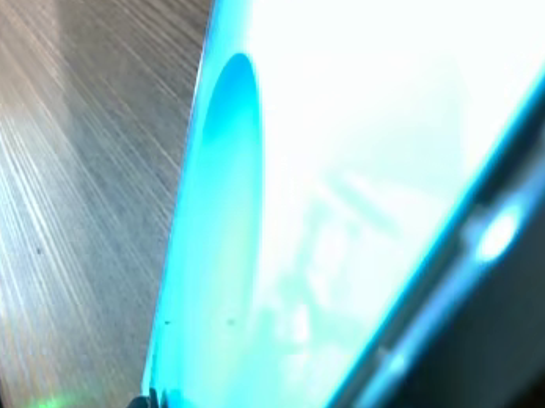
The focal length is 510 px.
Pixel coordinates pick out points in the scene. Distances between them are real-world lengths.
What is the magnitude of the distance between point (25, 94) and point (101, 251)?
10.2 centimetres

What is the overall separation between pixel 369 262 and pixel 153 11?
92mm

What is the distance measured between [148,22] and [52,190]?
0.336 ft

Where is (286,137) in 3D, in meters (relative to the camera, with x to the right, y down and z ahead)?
(0.002, -0.011, 0.085)

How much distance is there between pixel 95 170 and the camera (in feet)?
0.549

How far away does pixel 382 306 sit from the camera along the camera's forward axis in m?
0.071

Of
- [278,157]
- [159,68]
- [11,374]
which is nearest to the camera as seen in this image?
[278,157]

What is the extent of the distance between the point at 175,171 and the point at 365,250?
6.7cm

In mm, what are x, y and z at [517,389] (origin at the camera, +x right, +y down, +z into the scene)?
(29, 22, 64)

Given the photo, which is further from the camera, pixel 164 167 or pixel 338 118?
pixel 164 167

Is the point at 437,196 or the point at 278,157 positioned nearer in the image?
the point at 437,196

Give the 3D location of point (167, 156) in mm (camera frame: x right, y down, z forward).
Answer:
(-27, -12, 129)

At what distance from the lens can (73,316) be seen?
0.198 m

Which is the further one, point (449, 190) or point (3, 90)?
point (3, 90)

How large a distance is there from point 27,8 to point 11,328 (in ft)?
0.628

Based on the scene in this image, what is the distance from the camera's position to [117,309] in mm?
163

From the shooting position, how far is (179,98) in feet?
0.402

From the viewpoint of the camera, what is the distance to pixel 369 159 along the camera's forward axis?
72 mm

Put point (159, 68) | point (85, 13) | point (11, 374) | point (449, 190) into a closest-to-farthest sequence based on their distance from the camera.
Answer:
point (449, 190) < point (159, 68) < point (85, 13) < point (11, 374)

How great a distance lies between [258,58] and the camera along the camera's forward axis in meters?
0.090

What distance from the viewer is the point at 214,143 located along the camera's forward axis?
0.330 feet

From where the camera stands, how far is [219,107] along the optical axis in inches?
3.92
